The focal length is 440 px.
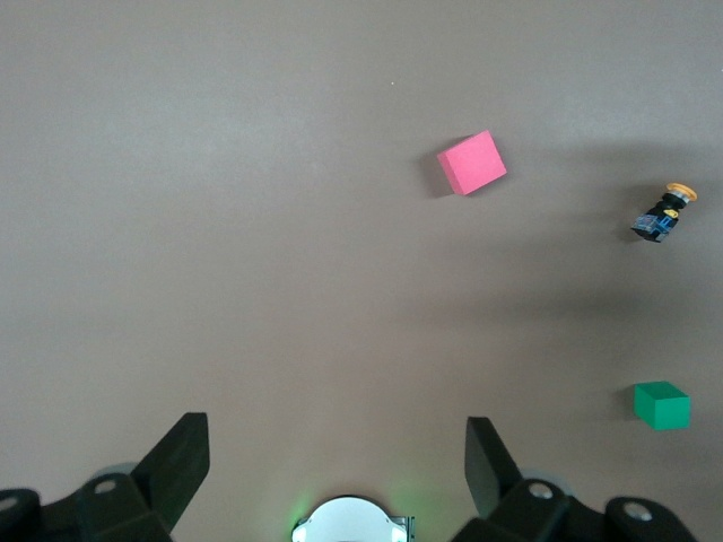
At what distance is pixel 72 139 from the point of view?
23.59 inches

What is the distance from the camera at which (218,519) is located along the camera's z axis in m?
0.728

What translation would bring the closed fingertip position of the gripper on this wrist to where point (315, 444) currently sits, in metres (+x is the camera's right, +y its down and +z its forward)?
(-0.068, 0.206, 0.531)

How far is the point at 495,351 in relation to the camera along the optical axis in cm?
65.9

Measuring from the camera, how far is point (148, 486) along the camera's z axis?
11.3 centimetres

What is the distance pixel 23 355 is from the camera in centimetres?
66.7

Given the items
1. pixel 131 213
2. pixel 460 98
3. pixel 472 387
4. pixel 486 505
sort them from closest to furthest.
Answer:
1. pixel 486 505
2. pixel 460 98
3. pixel 131 213
4. pixel 472 387

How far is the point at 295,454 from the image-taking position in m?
0.700

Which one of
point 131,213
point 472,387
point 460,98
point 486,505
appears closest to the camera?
point 486,505

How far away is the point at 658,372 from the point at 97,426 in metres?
0.881

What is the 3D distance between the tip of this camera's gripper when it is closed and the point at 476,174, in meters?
0.453

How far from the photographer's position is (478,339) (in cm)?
65.5

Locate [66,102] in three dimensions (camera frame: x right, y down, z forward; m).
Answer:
(-0.406, -0.236, 0.589)

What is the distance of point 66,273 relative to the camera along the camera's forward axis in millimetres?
640

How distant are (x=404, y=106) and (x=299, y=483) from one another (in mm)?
602

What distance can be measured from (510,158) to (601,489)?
1.816ft

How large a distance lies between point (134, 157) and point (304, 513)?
0.612 meters

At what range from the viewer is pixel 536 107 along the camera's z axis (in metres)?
0.585

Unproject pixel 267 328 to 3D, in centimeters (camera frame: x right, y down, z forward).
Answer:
(-14.6, 7.8, 65.5)

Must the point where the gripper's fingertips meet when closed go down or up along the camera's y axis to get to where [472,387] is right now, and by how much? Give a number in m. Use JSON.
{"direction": "down", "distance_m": 0.110}

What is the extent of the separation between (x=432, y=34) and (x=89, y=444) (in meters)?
0.803

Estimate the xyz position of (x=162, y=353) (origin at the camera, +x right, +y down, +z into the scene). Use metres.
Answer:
(-0.310, 0.119, 0.665)

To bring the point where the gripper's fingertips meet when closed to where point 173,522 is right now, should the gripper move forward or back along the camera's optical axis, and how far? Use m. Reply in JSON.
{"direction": "back", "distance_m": 0.035}

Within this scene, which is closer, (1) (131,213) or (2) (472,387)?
(1) (131,213)

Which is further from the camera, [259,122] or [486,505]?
[259,122]

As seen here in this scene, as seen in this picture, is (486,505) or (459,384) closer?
(486,505)

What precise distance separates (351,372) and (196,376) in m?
0.241
